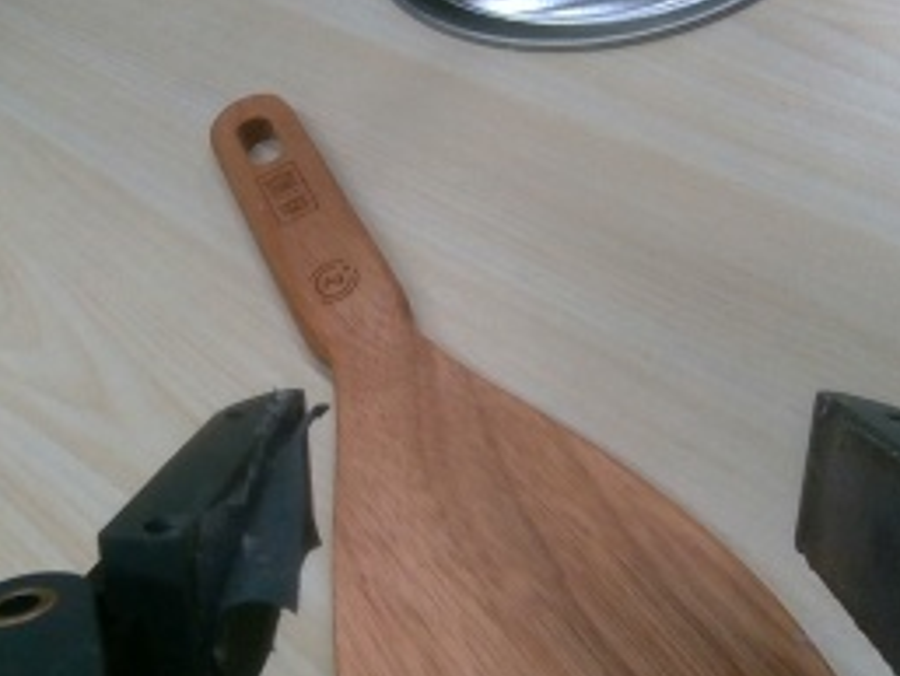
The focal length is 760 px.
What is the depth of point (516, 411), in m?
0.152
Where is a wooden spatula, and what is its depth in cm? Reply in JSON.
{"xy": [576, 663], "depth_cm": 12.7}
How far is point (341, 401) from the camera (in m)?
0.157
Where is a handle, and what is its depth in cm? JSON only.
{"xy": [334, 278], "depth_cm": 17.2}
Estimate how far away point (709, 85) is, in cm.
19.8
